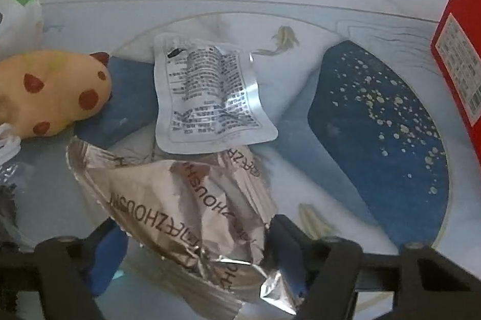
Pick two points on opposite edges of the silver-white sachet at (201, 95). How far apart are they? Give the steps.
True size ≈ 5.9 cm
Edges: (157, 98), (258, 93)
Apparent size = √((258 - 157)² + (98 - 93)²) = 101 px
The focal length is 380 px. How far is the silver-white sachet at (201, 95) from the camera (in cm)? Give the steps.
Distance = focal length · true size / apparent size = 380 · 5.9 / 101 = 22.2 cm
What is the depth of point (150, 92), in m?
0.24
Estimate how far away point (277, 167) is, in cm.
20.4
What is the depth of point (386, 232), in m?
0.18
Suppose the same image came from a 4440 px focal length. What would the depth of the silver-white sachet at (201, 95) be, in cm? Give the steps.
Distance = focal length · true size / apparent size = 4440 · 5.9 / 101 = 259.4 cm
